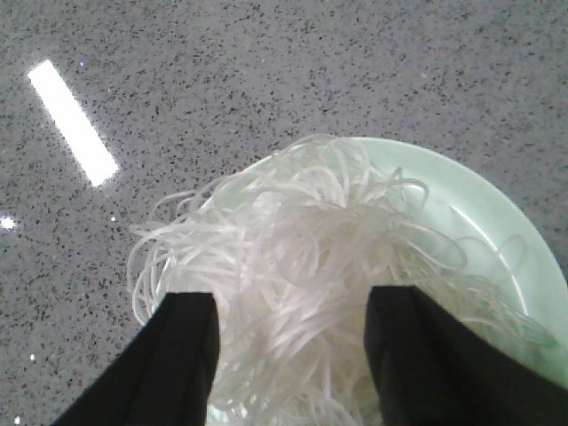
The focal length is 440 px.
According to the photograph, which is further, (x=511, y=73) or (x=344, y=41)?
(x=344, y=41)

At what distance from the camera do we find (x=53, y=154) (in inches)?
11.07

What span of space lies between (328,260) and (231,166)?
9.8cm

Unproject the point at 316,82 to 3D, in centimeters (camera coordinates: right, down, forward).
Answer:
(2.1, -7.2, 26.2)

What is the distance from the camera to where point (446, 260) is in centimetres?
20.1

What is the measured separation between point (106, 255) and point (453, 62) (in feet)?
0.735

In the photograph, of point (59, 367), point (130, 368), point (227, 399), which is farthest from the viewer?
point (59, 367)

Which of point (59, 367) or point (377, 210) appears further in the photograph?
point (59, 367)

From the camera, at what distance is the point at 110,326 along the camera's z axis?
232 mm

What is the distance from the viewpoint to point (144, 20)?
0.309m

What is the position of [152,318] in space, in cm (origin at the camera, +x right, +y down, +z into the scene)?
(-2.8, 2.5, 9.4)

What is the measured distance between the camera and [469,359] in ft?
0.249

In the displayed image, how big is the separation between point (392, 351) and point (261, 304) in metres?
0.096

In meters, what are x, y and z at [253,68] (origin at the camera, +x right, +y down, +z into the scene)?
(-0.017, -0.084, 0.275)

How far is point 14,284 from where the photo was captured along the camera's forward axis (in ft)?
0.827

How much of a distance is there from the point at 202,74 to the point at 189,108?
26mm

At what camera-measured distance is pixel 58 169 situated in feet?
0.906

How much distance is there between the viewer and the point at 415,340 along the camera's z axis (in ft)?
0.293

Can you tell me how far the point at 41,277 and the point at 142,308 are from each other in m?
0.068

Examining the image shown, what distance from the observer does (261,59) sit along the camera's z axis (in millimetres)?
276

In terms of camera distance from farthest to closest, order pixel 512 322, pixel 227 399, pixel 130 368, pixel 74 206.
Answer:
pixel 74 206 → pixel 512 322 → pixel 227 399 → pixel 130 368

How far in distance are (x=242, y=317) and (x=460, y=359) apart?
112 mm

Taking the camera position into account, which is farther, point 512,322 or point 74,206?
point 74,206
